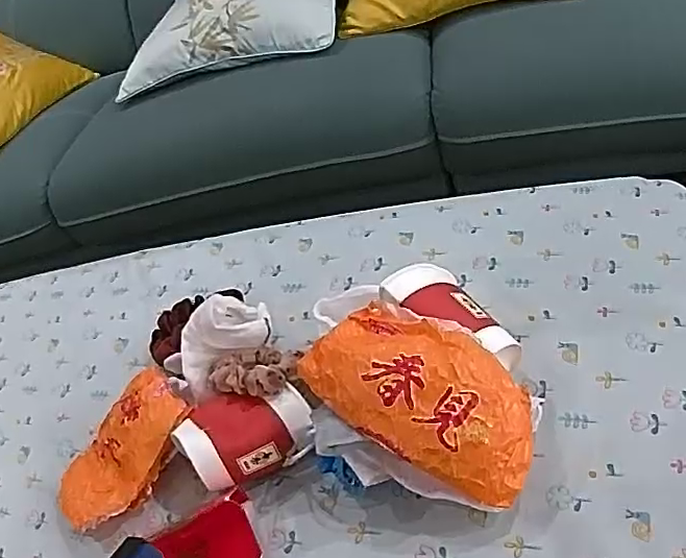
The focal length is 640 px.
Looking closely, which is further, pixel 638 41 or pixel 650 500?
pixel 638 41

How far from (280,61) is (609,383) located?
85.8 centimetres

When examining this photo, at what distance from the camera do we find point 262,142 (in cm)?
99.8

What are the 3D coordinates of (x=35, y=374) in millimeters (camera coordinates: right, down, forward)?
(-307, 87, 581)

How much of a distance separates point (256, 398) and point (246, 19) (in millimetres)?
851

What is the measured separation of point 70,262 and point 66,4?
2.527 feet

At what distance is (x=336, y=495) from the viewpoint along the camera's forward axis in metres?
0.397

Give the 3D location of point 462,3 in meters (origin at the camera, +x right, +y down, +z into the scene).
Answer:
(0.195, -0.486, 1.038)

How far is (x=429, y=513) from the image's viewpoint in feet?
1.212

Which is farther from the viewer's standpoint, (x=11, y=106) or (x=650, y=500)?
(x=11, y=106)

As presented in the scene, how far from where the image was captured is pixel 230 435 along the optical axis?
1.344 ft

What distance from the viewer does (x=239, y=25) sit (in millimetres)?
1079

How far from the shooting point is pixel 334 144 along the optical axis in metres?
0.977

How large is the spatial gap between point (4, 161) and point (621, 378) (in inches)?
48.84

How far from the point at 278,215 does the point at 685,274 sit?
71.5 cm

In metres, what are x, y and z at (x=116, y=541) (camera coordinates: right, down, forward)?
(-0.168, 0.182, 0.414)

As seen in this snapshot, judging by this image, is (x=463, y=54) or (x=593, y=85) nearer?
(x=593, y=85)

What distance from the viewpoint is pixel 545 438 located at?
1.260 ft

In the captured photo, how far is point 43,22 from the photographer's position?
148.2 centimetres

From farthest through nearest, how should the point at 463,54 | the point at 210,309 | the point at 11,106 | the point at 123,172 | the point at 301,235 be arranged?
the point at 11,106, the point at 123,172, the point at 463,54, the point at 301,235, the point at 210,309

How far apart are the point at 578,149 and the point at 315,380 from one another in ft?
2.308

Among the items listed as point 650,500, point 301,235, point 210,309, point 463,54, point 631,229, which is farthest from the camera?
point 463,54

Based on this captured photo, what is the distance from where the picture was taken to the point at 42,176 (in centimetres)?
113.2
